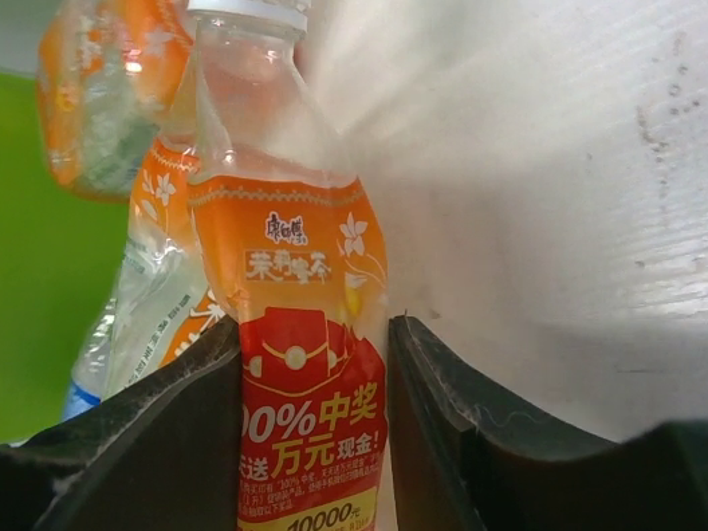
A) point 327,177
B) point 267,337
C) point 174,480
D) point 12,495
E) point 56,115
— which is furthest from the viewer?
point 56,115

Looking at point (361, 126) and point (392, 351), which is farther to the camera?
point (361, 126)

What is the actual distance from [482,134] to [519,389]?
0.234ft

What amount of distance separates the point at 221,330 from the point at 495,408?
6.0 cm

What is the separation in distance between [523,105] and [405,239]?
0.187 feet

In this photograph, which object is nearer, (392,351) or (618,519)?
(618,519)

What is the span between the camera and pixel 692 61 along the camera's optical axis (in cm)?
12.4

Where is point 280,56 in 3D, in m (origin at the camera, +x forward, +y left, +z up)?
(0.145, 0.019, 0.053)

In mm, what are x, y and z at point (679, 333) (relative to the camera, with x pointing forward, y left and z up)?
(127, -69, -14)

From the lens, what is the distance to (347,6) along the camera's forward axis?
0.214 meters

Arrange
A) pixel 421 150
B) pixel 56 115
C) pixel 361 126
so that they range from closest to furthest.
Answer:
pixel 421 150
pixel 361 126
pixel 56 115

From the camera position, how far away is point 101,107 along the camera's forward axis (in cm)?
25.2

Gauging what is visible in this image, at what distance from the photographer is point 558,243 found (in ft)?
0.487

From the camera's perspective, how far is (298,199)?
0.132 meters

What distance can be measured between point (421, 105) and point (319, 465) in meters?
0.115

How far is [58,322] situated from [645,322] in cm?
34.5

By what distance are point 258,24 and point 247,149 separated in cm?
3.3

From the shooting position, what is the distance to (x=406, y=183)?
191mm

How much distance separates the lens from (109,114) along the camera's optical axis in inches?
9.66

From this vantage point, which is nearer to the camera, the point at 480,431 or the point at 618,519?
the point at 618,519

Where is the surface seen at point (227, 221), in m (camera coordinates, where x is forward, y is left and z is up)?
(0.123, 0.027, 0.009)

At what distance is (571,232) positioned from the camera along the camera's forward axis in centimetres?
14.6

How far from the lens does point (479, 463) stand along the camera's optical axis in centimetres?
6.5
